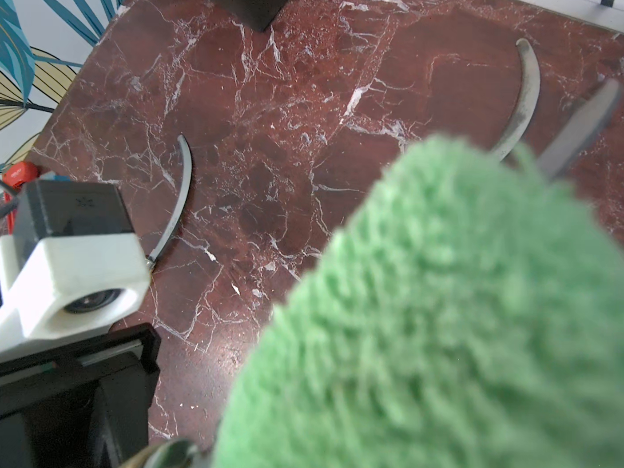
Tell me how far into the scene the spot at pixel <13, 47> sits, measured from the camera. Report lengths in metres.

0.467

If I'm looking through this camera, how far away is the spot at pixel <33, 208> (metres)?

0.098

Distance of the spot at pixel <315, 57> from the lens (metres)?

0.362

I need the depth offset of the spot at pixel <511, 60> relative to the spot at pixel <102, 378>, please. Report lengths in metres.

0.153

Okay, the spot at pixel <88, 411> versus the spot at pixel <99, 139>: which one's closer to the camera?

spot at pixel <88, 411>

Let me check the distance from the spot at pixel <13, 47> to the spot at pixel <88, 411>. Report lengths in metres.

0.620

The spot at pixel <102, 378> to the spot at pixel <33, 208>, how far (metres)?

0.083

